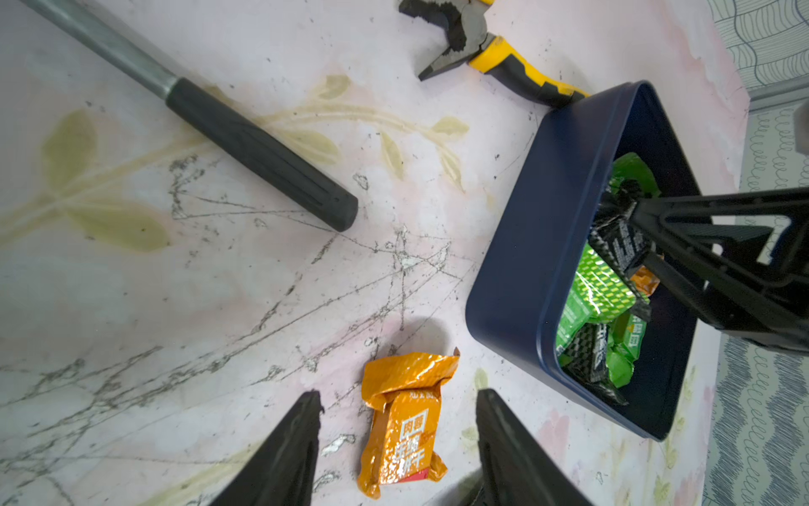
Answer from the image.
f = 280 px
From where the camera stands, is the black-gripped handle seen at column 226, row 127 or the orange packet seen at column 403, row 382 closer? black-gripped handle
